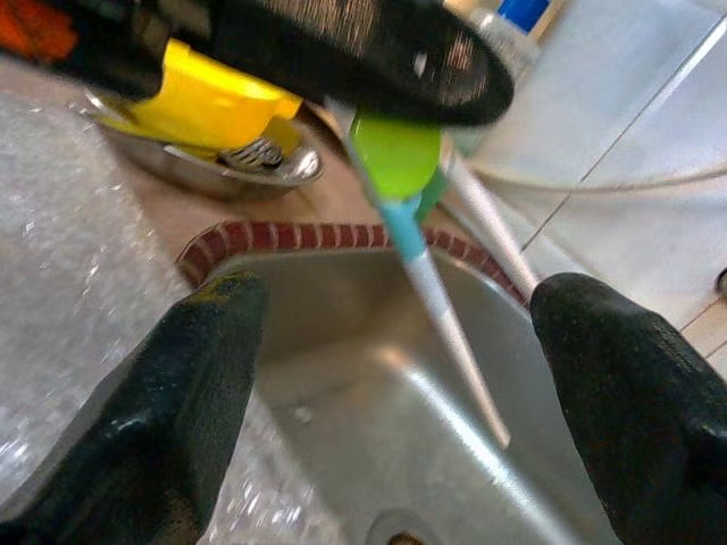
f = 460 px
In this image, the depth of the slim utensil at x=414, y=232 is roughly 4.9 inches.
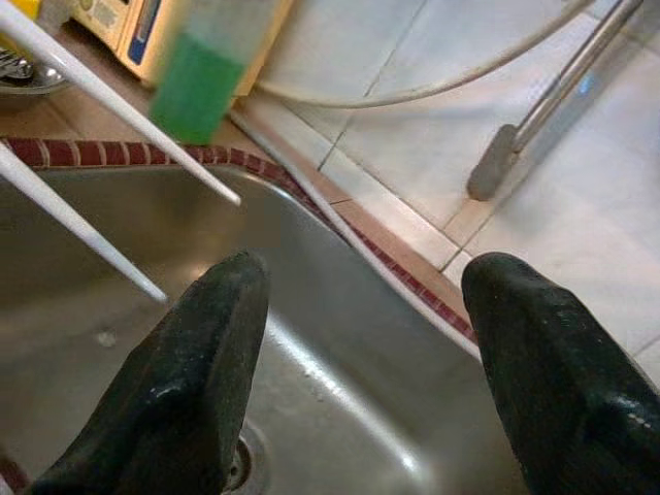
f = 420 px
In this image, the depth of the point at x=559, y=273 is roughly 16.1 inches.
